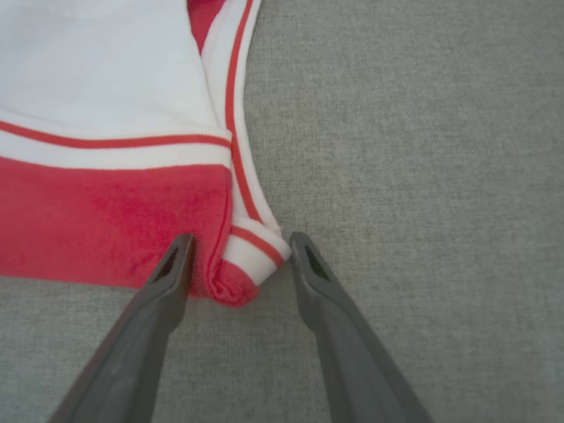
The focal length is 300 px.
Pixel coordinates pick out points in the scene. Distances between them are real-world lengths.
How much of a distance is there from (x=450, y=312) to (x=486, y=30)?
5.13 inches

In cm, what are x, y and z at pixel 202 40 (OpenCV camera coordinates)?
(-3.6, -7.8, 13.0)

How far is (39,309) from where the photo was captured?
0.09 meters

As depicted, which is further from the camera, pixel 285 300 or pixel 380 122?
pixel 380 122

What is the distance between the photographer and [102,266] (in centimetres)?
10.0

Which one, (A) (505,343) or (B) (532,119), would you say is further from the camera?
(B) (532,119)

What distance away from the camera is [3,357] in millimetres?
89

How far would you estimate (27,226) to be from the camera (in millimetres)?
102

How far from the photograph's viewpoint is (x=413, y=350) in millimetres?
96

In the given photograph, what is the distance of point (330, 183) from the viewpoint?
0.11 meters

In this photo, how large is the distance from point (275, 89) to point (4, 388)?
14.9cm

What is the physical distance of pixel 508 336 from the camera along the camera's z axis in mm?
99

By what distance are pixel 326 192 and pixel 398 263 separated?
0.112 ft

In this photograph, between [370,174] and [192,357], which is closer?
[192,357]

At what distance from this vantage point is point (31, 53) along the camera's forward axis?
0.404 ft

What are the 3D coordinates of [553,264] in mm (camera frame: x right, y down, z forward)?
(93, 18, 106)

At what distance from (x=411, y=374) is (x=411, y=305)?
21 mm

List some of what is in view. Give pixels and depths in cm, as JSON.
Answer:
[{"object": "garment", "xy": [20, 217], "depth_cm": 10.2}]
